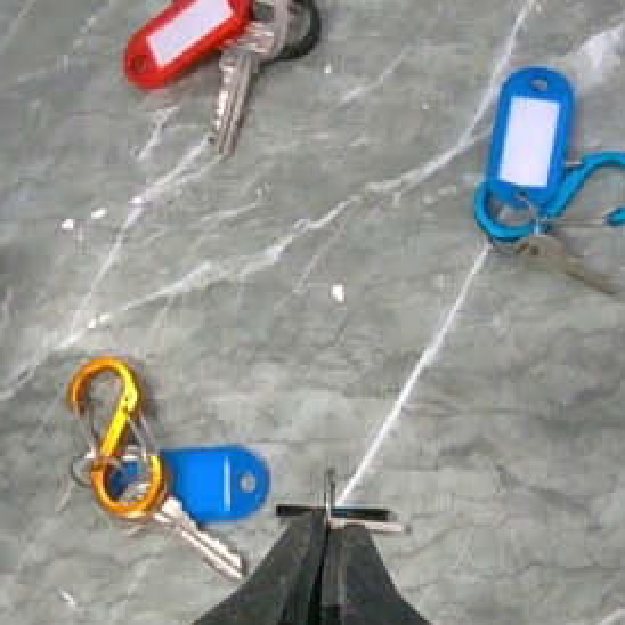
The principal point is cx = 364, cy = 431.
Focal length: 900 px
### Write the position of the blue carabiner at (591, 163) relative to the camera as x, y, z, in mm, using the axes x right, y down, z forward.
[67, -79, 264]

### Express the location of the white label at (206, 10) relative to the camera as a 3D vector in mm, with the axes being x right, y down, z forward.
[-50, -134, 284]

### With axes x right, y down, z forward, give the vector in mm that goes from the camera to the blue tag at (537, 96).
[52, -100, 268]

